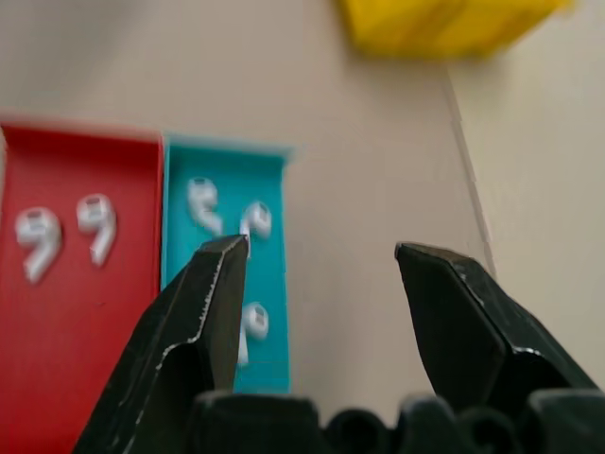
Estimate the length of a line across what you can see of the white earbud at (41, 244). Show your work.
Physical size: about 3.3 cm
Endpoints: (32, 208), (47, 268)
Apparent size = sqrt((47 - 32)^2 + (268 - 208)^2) = 62 px
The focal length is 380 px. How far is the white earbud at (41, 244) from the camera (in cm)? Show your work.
Depth = focal length * physical size / apparent size = 380 * 3.3 / 62 = 20.2 cm
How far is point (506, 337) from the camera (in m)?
0.061
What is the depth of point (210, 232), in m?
0.216
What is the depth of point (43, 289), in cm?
18.6
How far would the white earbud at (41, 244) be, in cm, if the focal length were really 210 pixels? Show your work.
Depth = focal length * physical size / apparent size = 210 * 3.3 / 62 = 11.2 cm
